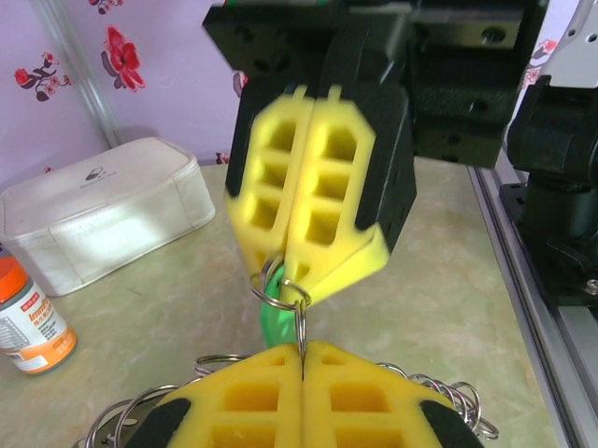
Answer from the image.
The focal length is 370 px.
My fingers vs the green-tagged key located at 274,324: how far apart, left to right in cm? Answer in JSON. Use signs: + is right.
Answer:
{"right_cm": -1.0}
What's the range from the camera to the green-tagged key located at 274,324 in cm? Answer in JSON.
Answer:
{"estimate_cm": 11.9}
